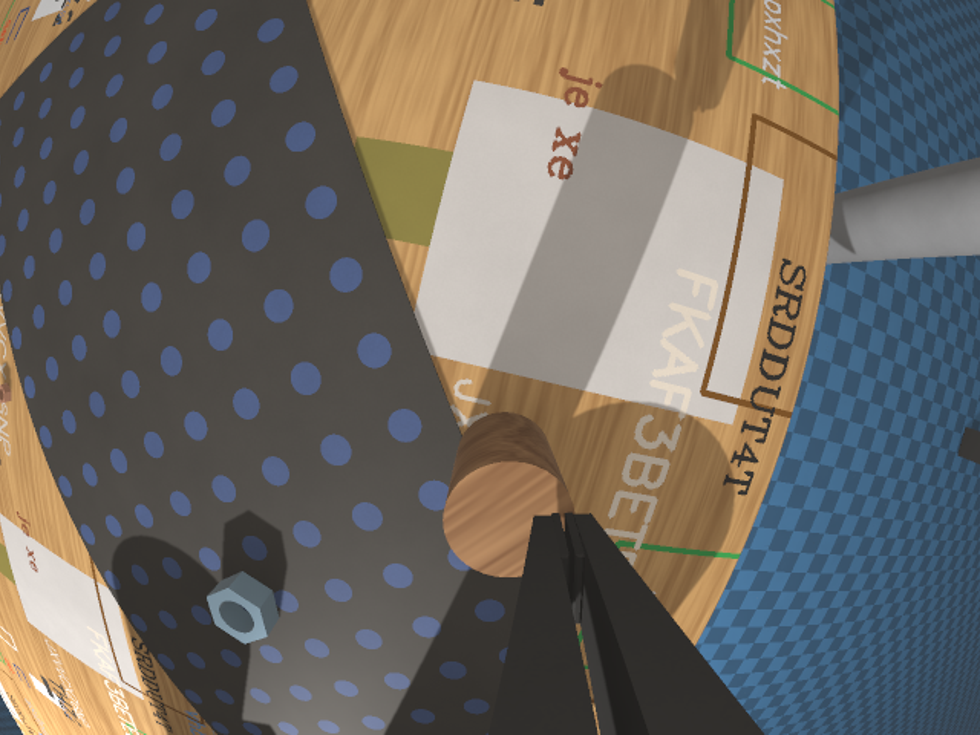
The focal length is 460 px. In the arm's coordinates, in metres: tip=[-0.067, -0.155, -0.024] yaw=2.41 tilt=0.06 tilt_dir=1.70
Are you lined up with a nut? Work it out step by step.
Nut: at (236, 616)
Where the gripper would land: (558, 535)
Offset right in the image: about -0.125 m
Offset up in the image: about -0.067 m
Image right, in the arm's axes = (cos(yaw), sin(yaw)) = (cos(2.41), sin(2.41)) = (-0.744, 0.668)
Image up, in the arm's axes = (-sin(yaw), cos(yaw)) = (-0.668, -0.744)
Move = offset right * image right + offset up * image up = -0.125 * (-0.744, 0.668) + (-0.067) * (-0.668, -0.744) = (0.138, -0.034) m
Target = tip + move = (-0.067, -0.155) + (0.138, -0.034) = (0.071, -0.189) m
Length of the move = sqrt(0.138^2 + (-0.034)^2) = 0.142 m
Lined up (within 0.02 m)? 0.142 >= 0.02, so no
